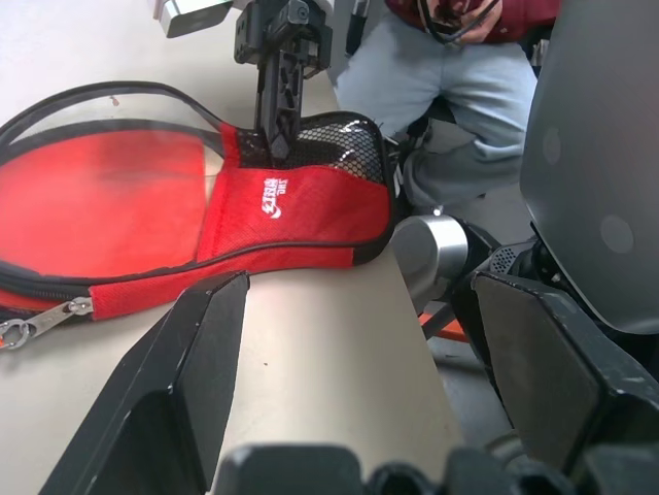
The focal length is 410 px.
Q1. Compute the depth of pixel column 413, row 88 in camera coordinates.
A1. Approximately 87.7 cm

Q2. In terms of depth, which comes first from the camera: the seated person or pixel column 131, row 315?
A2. Pixel column 131, row 315

